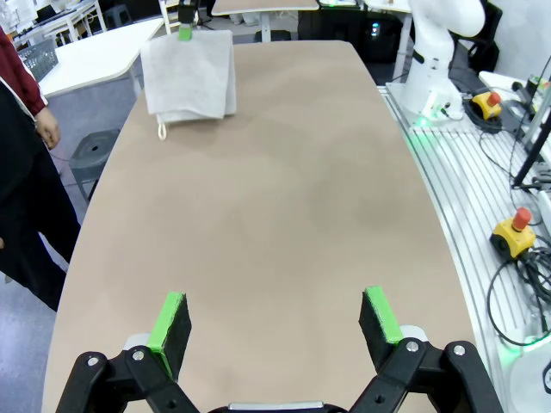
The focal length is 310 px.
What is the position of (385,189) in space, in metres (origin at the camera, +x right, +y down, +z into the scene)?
(0.183, -0.037, 0.494)

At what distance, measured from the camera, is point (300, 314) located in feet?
1.236

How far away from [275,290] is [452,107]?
78.7 centimetres

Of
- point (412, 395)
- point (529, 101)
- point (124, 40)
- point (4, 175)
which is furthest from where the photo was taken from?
point (124, 40)

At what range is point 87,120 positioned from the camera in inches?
88.61

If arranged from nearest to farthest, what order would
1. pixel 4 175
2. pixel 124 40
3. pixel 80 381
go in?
pixel 80 381
pixel 4 175
pixel 124 40

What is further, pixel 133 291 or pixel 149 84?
pixel 149 84

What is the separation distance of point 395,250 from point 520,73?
282.0cm

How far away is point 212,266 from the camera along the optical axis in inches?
16.71

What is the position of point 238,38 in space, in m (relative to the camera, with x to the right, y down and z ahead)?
(-0.383, -1.812, 2.905)

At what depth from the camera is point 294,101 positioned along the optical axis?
2.171 ft

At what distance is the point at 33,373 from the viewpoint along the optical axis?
1.052 meters

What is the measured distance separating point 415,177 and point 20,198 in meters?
0.936

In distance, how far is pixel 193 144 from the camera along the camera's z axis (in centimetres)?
58.5

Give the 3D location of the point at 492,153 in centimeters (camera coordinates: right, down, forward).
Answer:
(63.6, -17.1, 75.0)

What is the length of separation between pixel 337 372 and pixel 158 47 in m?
0.600

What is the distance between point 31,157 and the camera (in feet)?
2.125

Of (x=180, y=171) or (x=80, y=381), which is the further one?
(x=180, y=171)

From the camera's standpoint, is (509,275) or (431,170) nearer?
(509,275)

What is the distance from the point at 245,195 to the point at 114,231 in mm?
227

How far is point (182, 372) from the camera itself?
335 mm

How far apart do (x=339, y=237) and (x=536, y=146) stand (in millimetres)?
528

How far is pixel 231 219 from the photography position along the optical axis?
472 millimetres
